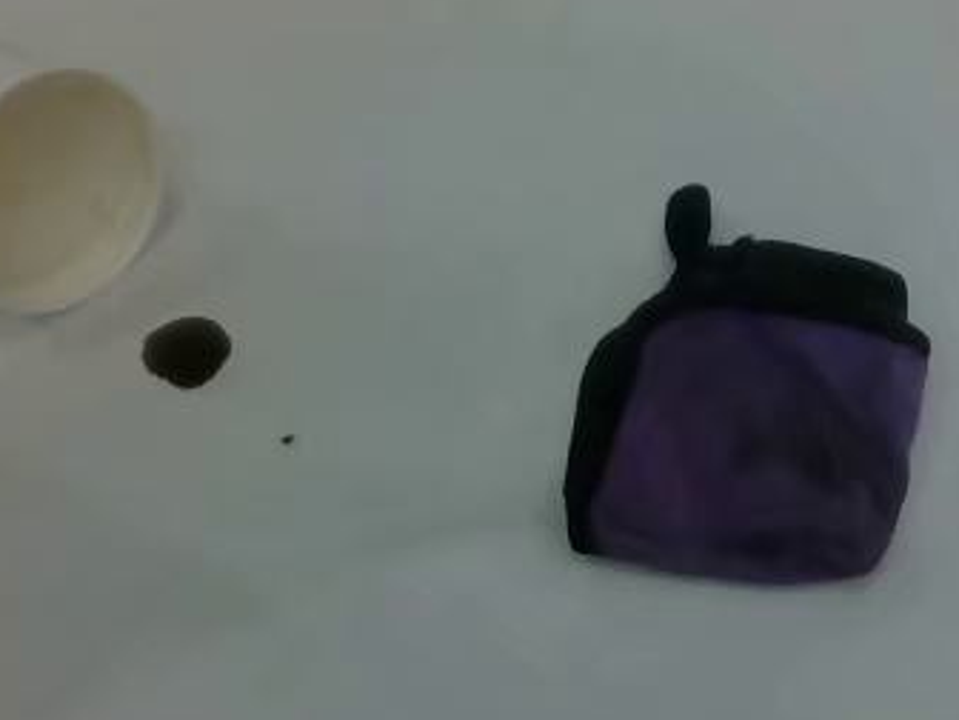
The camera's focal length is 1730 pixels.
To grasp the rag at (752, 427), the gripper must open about 112 mm.
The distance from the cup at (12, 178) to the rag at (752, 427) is 276 mm.
